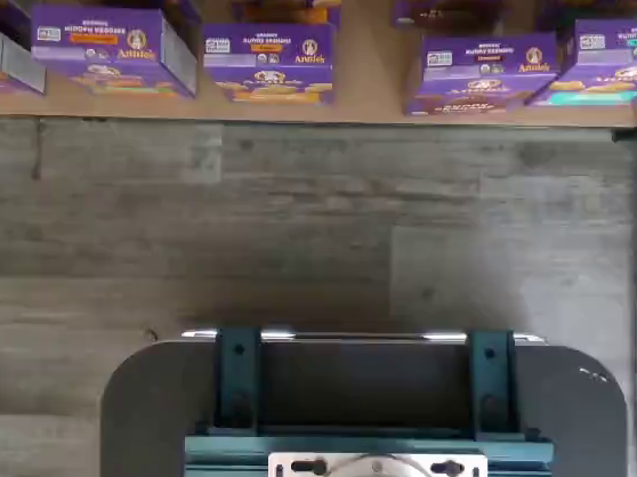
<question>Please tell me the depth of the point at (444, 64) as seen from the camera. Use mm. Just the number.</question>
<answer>714</answer>
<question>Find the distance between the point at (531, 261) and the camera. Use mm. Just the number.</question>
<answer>977</answer>
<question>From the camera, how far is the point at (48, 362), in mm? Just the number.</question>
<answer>1001</answer>
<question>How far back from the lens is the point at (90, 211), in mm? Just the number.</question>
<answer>999</answer>
